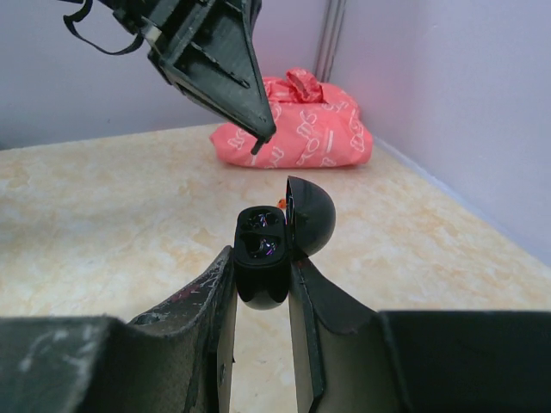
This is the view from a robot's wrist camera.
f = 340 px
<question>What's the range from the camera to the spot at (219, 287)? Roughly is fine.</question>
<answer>Roughly 10 cm.</answer>
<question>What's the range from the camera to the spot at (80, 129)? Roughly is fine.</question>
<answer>Roughly 68 cm.</answer>
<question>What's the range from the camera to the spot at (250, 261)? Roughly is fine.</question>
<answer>Roughly 12 cm.</answer>
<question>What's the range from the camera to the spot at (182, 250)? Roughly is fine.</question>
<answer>Roughly 45 cm.</answer>
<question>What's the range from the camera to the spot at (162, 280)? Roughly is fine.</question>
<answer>Roughly 40 cm.</answer>
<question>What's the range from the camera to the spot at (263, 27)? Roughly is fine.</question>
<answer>Roughly 74 cm.</answer>
